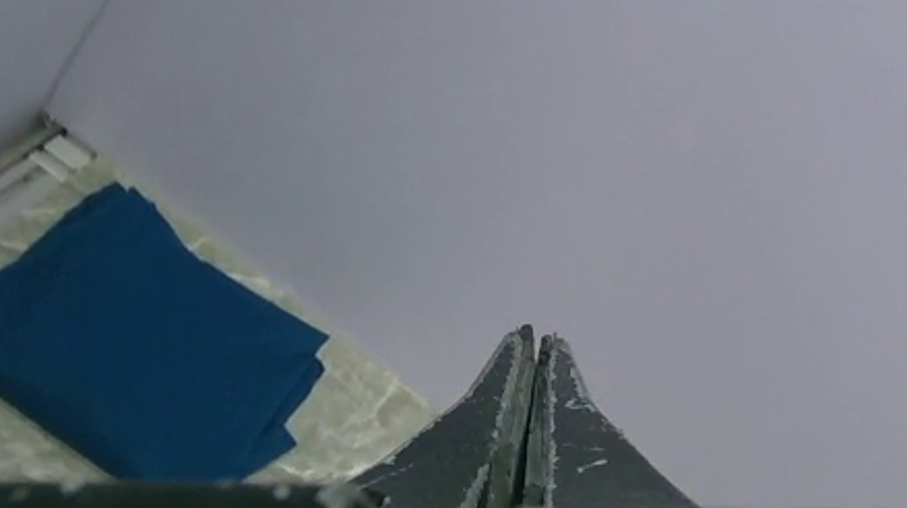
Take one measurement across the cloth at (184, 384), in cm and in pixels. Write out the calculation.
Real span ≈ 24.2 cm
Endpoints: (19, 259), (278, 455)
Span in pixels = √((278 − 19)² + (455 − 259)²) = 325 px
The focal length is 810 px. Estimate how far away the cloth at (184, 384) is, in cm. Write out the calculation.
Depth = focal length × real span ÷ span in pixels = 810 × 24.2 ÷ 325 = 60.3 cm
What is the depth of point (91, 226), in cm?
64.5
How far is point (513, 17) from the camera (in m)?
0.60
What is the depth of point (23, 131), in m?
0.70
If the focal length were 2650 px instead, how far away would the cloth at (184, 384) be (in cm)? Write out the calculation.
Depth = focal length × real span ÷ span in pixels = 2650 × 24.2 ÷ 325 = 197.3 cm
